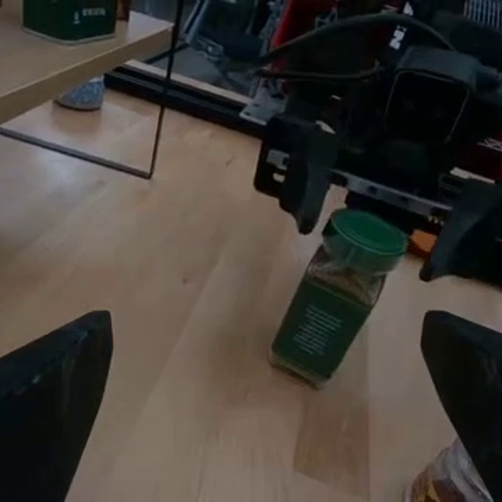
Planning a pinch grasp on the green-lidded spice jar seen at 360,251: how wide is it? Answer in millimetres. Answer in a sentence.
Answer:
From the image, the width of the green-lidded spice jar seen at 360,251 is estimated at 41mm.
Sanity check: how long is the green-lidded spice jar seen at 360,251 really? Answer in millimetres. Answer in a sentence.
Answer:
The maximum extent of the green-lidded spice jar seen at 360,251 is roughly 110mm.
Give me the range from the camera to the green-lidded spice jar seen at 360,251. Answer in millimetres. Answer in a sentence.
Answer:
Measured from the camera, the green-lidded spice jar seen at 360,251 is 235mm away.
